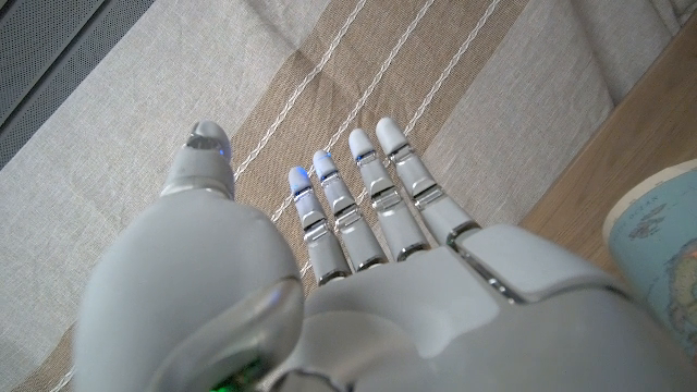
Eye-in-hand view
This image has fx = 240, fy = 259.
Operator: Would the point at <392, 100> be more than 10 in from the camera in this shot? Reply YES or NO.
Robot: YES
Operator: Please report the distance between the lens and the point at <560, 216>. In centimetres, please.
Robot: 42.2 cm
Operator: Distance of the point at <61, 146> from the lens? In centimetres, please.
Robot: 46.8 cm
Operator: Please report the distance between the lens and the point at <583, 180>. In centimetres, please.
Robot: 43.4 cm
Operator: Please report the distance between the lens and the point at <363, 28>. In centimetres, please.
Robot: 49.0 cm
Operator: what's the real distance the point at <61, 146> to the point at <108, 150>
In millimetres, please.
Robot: 88 mm
